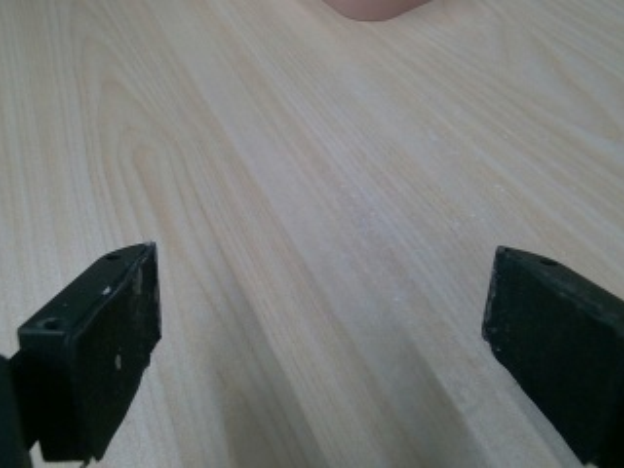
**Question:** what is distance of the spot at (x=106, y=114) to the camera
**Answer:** roughly 18.1 cm

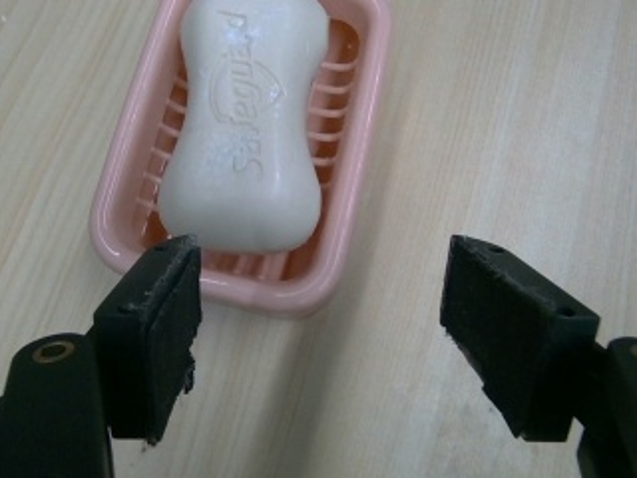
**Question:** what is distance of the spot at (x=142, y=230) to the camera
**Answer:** roughly 15.0 cm

